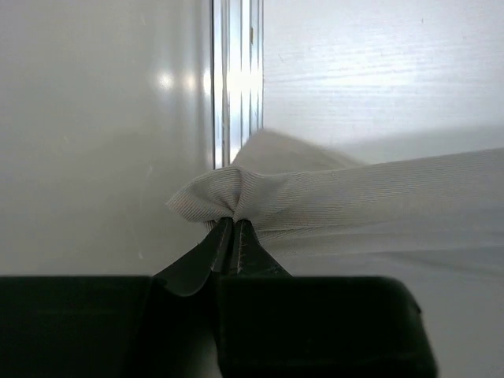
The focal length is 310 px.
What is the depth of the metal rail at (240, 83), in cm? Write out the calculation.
Physical span ≈ 5.3 cm
Endpoints: (212, 83), (262, 83)
Span in the image = 262 - 212 = 50 px
Distance = focal length · physical span / span in the image = 310 · 5.3 / 50 = 32.9 cm
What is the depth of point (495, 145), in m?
0.287
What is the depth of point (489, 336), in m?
0.315
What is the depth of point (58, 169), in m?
0.368
